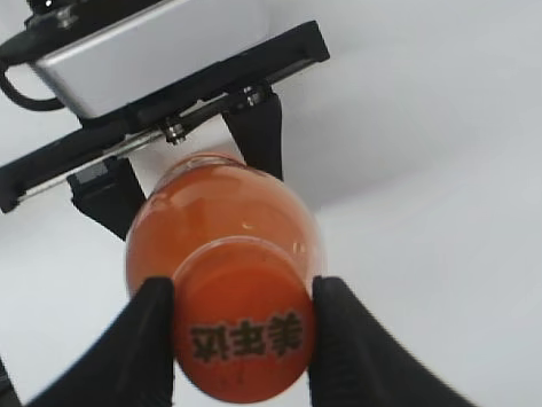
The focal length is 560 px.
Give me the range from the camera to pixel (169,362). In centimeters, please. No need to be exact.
about 10 cm
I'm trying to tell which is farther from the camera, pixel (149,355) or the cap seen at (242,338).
the cap seen at (242,338)
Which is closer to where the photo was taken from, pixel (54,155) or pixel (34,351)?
pixel (54,155)
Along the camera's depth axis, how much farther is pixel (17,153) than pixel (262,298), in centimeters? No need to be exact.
about 21 cm
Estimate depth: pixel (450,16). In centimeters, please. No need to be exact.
about 34 cm
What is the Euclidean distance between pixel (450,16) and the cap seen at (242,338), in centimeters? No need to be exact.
about 29 cm
